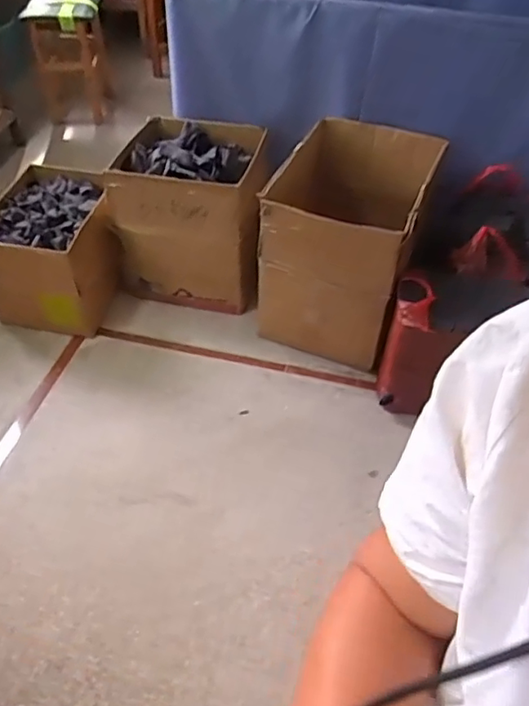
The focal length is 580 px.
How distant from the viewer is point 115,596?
1.260 meters

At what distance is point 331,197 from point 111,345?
78.5 cm

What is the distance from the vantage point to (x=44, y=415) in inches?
60.92

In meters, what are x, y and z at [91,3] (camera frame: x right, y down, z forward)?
(-0.730, -1.468, 2.421)

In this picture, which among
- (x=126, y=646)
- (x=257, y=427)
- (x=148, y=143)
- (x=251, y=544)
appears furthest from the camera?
(x=148, y=143)

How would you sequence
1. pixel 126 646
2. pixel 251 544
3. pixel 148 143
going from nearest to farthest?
1. pixel 126 646
2. pixel 251 544
3. pixel 148 143

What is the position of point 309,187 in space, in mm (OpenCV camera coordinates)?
(125, -461, 1623)

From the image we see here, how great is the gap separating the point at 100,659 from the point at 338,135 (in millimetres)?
1403

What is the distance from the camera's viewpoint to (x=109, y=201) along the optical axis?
64.69 inches

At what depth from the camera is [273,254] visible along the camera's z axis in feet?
5.056

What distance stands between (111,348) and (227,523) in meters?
0.675

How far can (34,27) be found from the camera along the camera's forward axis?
2363 millimetres

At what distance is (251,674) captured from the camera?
116.8 centimetres

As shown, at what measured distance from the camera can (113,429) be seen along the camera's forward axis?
5.018ft

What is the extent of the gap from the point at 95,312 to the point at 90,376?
0.628ft

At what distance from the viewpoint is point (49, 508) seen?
1.378 m

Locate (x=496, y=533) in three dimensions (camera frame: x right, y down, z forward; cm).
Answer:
(10.1, 7.8, 25.5)

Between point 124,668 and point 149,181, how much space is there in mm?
1174

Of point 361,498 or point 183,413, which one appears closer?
point 361,498

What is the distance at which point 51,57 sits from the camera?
2.445 meters

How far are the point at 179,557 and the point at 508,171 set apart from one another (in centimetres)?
138.4

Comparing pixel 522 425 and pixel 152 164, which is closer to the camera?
pixel 522 425
